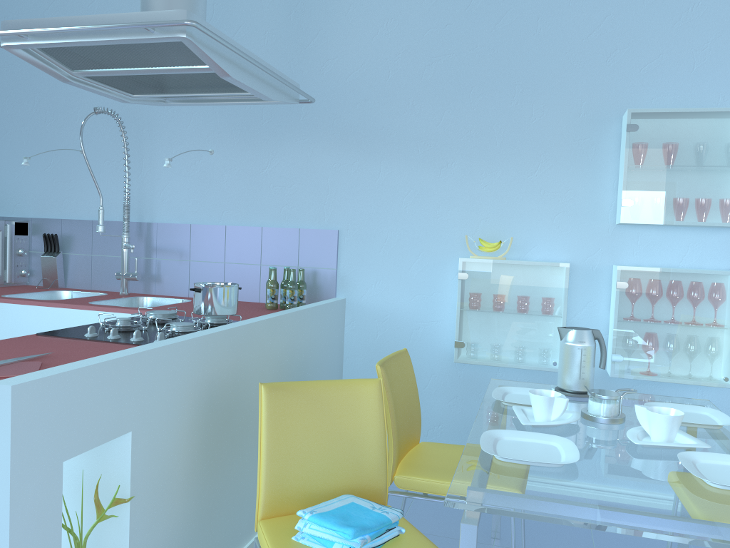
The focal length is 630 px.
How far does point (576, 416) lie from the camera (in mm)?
1785

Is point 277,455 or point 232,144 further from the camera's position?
point 232,144

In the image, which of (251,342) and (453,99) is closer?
(251,342)

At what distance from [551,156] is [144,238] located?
205cm

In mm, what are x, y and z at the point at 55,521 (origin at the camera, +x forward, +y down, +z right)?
(1229, 482, -602)

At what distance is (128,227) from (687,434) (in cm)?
260

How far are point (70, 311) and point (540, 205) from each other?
6.82ft

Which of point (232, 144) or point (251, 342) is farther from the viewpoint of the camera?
point (232, 144)

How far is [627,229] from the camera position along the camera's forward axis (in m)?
2.66

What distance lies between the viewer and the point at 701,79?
256 centimetres

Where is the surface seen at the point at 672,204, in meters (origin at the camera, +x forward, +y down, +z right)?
(2.46, -0.27, 1.20)

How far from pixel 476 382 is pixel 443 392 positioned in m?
0.16

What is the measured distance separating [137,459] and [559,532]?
167 cm

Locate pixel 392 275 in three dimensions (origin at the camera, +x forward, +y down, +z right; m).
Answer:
(2.94, 0.01, 0.13)

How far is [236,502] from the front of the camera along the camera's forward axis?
1.99 meters

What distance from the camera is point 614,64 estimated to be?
2.65m

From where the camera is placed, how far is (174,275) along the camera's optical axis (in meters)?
3.23

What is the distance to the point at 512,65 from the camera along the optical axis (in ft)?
9.04

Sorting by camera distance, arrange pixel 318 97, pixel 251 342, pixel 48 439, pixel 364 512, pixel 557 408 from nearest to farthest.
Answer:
pixel 48 439, pixel 364 512, pixel 557 408, pixel 251 342, pixel 318 97

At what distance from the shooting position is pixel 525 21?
8.97ft

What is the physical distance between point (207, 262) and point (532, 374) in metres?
1.65

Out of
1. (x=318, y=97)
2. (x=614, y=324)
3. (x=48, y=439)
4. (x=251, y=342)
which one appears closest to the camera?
(x=48, y=439)

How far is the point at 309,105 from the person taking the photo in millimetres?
3013
